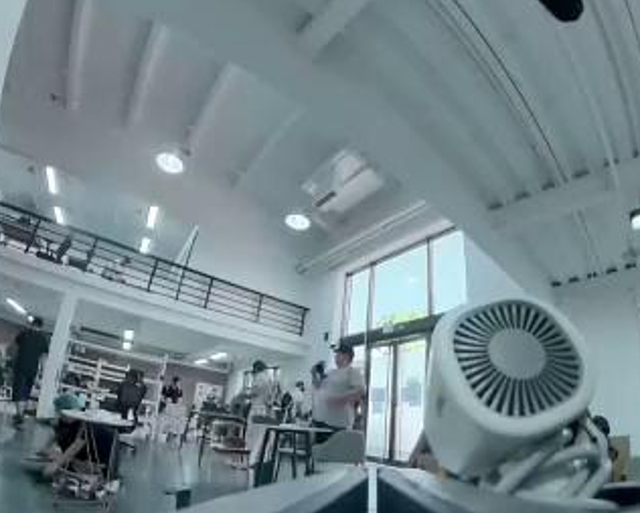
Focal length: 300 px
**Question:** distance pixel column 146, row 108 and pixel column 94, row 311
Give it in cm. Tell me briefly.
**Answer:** The distance from pixel column 146, row 108 to pixel column 94, row 311 is 389.3 centimetres.

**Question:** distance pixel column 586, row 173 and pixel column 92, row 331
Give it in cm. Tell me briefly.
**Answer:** The distance from pixel column 586, row 173 to pixel column 92, row 331 is 786.1 centimetres.

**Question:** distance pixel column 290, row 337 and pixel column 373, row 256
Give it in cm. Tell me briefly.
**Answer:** The distance from pixel column 290, row 337 to pixel column 373, row 256 is 256.8 centimetres.

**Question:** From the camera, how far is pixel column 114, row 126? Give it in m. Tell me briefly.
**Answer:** In this image, the depth of pixel column 114, row 126 is roughly 5.660 metres.

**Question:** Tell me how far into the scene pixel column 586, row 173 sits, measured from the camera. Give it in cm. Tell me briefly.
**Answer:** Pixel column 586, row 173 is at a depth of 171.4 centimetres.

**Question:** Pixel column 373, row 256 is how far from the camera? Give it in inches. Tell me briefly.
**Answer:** The camera sees pixel column 373, row 256 at a depth of 250.4 inches.

